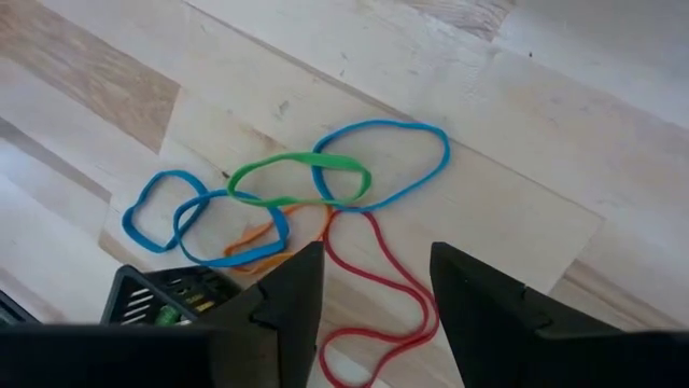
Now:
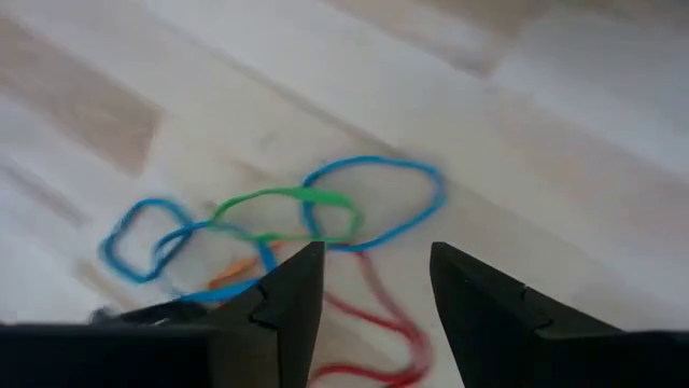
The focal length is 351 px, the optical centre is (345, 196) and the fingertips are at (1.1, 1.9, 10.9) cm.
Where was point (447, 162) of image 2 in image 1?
[453, 122]
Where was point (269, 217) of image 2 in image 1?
[282, 182]
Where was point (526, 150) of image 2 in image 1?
[530, 108]
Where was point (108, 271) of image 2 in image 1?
[130, 241]
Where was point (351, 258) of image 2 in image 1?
[361, 219]
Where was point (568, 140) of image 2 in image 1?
[572, 97]
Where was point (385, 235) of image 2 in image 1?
[394, 196]
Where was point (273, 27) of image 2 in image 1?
out of view
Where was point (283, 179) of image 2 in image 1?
[295, 145]
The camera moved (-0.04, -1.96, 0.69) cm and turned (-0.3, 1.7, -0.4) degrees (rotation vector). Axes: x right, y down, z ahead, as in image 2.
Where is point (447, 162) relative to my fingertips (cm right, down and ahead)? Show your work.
Same point in image 1: (453, 122)
Lens distortion: small
Corrected for the turn = (453, 122) rotated by (0.3, -1.7, 0.4) degrees = (442, 121)
Parallax in y = 121 - 162 = -41 px
Pixels from centre = 121 - 196 = -75 px
Depth = (focal length * move down - pixels from centre * move ahead) / parallax = (351 * (-1.96) - (-75) * 0.69) / (-41) = (-687.96 - (-51.75)) / (-41) = -636.21 / (-41) = 15.5 cm
Right of the camera = (x - centre x) * depth / focal length = (447 - 345) * 15.5 / 351 = 4.5 cm
Down from the camera = (y - centre y) * depth / focal length = (162 - 196) * 15.5 / 351 = -1.5 cm
From the fingertips = (right, down, depth) - fingertips = (4.5, -1.5, 15.5) - (1.1, 1.9, 10.9) = (3.4, -3.4, 4.6) cm
Would closing now pinch that exact spot? no
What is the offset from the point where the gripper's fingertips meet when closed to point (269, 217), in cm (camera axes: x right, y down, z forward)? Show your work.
Same point in image 1: (282, 182)
Lens distortion: small
Corrected for the turn = (282, 182) rotated by (0.3, -1.7, 0.4) degrees = (271, 180)
Parallax in y = 180 - 217 = -37 px
Pixels from centre = 180 - 196 = -16 px
Depth = (focal length * move down - pixels from centre * move ahead) / parallax = (351 * (-1.96) - (-16) * 0.69) / (-37) = (-687.96 - (-11.04)) / (-37) = -676.92 / (-37) = 18.3 cm
Right of the camera = (x - centre x) * depth / focal length = (269 - 345) * 18.3 / 351 = -4.0 cm
Down from the camera = (y - centre y) * depth / focal length = (217 - 196) * 18.3 / 351 = 1.1 cm
From the fingertips = (right, down, depth) - fingertips = (-4.0, 1.1, 18.3) - (1.1, 1.9, 10.9) = (-5.1, -0.8, 7.4) cm
Would closing now pinch that exact spot? no
